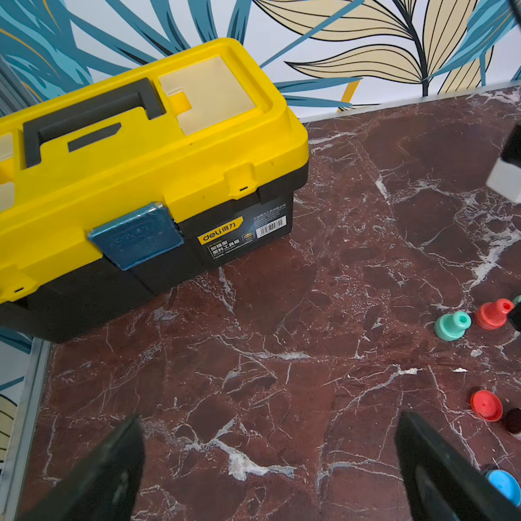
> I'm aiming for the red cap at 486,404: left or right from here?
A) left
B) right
B)
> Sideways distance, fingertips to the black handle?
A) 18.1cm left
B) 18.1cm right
A)
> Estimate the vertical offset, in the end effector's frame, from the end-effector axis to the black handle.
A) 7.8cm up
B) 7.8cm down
A)
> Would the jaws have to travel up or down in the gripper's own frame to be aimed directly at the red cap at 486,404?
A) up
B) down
B)
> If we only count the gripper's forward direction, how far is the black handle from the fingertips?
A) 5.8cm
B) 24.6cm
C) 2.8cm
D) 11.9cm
B)
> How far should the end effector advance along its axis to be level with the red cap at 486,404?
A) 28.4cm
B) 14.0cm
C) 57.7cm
B)
